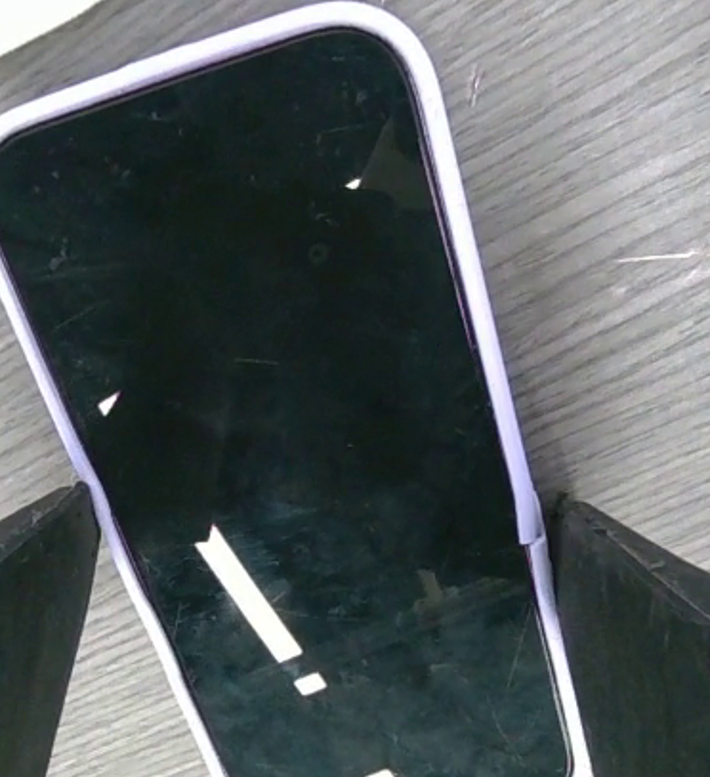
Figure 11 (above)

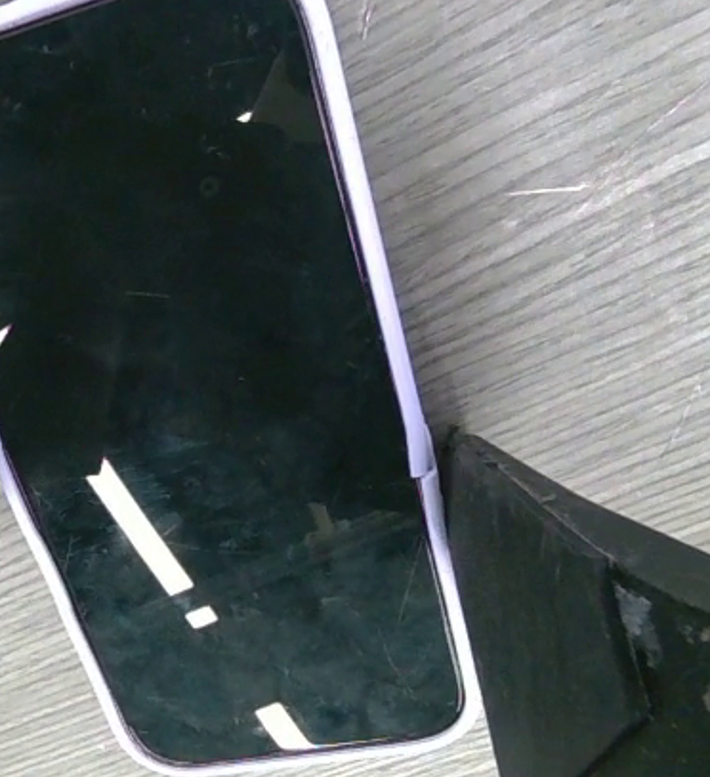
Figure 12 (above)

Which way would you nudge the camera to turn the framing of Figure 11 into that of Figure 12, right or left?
right
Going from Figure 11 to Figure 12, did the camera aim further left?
no
